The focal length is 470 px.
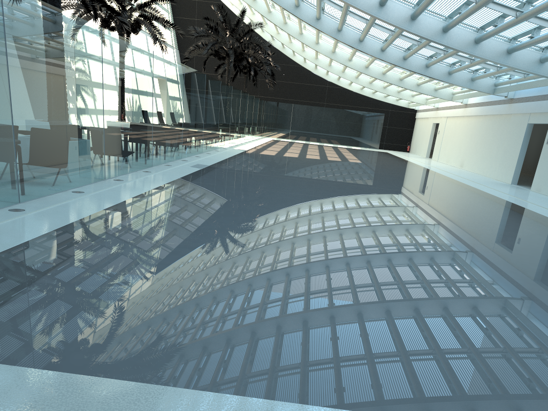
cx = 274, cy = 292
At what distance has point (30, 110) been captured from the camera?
21.2 feet

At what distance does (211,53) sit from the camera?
86.4 feet

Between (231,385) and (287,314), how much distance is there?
1.20 m

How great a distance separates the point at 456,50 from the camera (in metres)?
13.3

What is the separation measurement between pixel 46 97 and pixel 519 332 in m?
6.90

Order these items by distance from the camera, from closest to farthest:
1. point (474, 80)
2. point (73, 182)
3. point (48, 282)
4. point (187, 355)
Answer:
point (187, 355) < point (48, 282) < point (73, 182) < point (474, 80)

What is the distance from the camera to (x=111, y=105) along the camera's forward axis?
355 inches

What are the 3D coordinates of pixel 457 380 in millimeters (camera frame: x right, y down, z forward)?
(1232, 589, 3127)

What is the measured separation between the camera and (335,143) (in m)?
36.6

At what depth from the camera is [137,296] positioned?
3922 millimetres

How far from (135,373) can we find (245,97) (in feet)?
84.2

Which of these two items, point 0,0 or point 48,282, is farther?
point 0,0

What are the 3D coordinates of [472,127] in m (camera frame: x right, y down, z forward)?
(10.02, -8.32, 23.51)

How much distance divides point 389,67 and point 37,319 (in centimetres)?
2282

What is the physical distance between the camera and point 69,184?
25.5ft

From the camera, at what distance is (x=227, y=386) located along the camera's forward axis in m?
2.77

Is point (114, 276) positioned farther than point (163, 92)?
No

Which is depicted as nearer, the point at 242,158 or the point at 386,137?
the point at 242,158

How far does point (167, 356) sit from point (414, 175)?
17.1 meters

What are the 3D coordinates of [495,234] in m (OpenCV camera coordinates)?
(3.90, -1.01, 8.21)

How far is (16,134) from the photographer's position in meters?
6.22

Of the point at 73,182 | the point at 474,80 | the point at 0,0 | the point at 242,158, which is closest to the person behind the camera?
the point at 0,0

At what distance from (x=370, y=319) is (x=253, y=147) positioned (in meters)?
21.7
